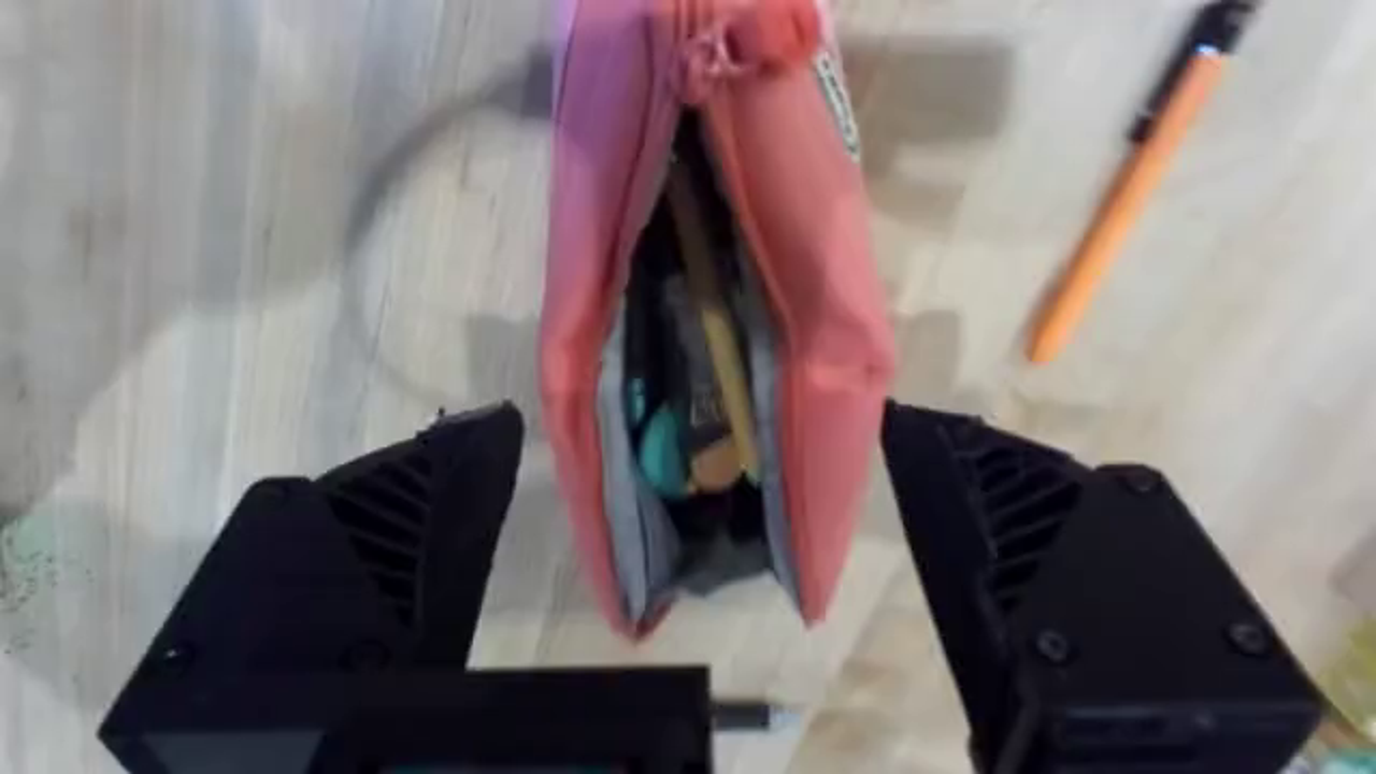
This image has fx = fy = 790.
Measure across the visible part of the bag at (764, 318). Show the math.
Real size: about 9.3 cm
Edge pixels: (542, 318), (884, 318)
Size in pixels = 884 - 542 = 342 px
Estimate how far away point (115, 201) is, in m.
0.28
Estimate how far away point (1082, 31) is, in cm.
24.9
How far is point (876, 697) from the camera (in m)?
0.37
